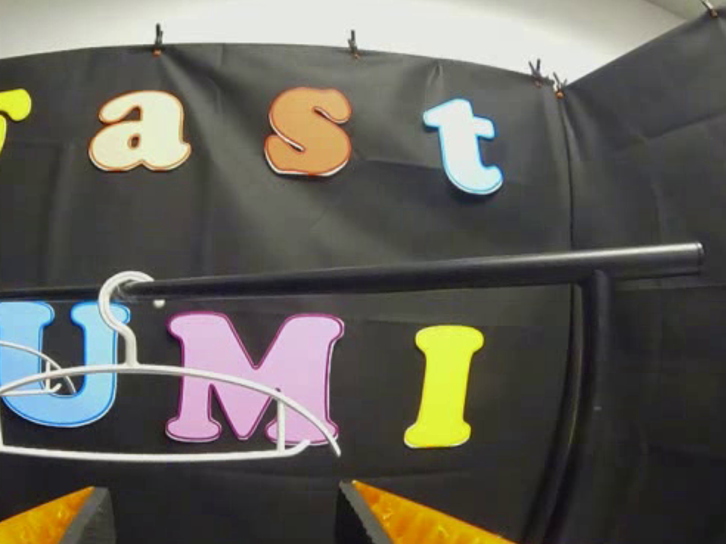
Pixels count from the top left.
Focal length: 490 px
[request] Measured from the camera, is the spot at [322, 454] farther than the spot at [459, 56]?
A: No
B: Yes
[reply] A
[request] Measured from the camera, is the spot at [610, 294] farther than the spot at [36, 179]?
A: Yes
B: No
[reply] B
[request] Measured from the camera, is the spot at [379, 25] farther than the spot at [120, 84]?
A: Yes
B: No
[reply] A
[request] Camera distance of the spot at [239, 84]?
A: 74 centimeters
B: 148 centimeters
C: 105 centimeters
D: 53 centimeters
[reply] C
